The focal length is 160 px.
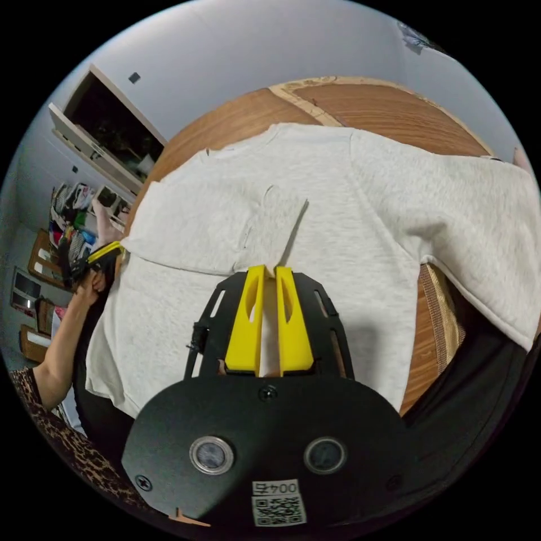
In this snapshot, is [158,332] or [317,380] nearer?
[317,380]

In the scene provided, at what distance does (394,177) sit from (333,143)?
0.14 metres

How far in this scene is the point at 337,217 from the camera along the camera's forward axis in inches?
7.72

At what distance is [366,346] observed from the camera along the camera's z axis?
0.14 metres

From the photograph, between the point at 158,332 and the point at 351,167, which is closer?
the point at 351,167

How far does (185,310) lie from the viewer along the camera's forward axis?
0.810ft

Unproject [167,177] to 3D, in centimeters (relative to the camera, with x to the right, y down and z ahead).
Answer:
(-38.8, -36.8, 45.4)

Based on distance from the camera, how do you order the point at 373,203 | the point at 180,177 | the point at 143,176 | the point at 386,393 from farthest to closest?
the point at 143,176 > the point at 180,177 > the point at 373,203 > the point at 386,393

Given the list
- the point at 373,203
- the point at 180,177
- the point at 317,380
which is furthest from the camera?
the point at 180,177

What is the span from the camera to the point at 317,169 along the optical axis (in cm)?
22.9

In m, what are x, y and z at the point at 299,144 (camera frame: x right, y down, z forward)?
(0.064, -0.275, 0.263)

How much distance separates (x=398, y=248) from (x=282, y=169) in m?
0.24

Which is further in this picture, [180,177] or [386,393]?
[180,177]

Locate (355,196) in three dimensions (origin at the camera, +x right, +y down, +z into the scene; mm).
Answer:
(123, -110, 188)

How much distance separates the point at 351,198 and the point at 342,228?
5.2 centimetres

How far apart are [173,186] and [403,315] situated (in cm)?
62.0

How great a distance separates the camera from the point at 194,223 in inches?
11.70

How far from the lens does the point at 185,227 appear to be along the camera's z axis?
306mm

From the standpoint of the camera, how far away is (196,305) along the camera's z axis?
9.45 inches

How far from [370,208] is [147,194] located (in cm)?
69.5

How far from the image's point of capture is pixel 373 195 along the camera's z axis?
165 mm

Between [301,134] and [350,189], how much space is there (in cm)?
21.1

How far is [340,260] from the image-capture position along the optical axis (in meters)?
0.18
